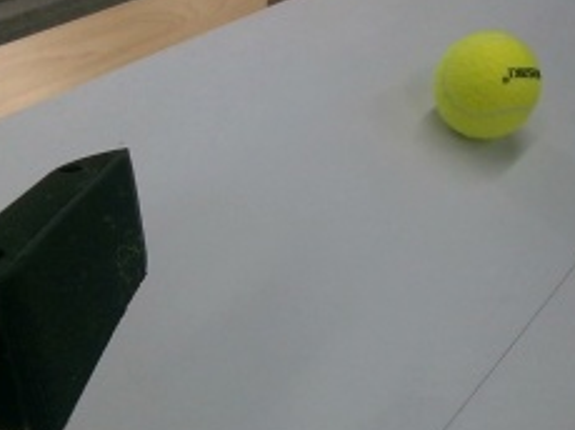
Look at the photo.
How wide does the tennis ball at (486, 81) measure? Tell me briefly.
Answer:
In reality, the tennis ball at (486, 81) is 6.2 cm wide.
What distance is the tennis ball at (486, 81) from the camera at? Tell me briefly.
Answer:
The tennis ball at (486, 81) appears at a camera distance of 31.6 cm.
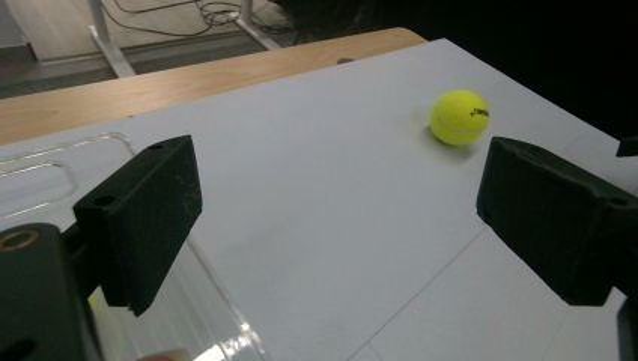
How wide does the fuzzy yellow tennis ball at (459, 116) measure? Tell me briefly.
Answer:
In reality, the fuzzy yellow tennis ball at (459, 116) is 6.2 cm wide.
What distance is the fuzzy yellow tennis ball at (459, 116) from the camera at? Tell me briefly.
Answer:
The fuzzy yellow tennis ball at (459, 116) appears at a camera distance of 36.6 cm.
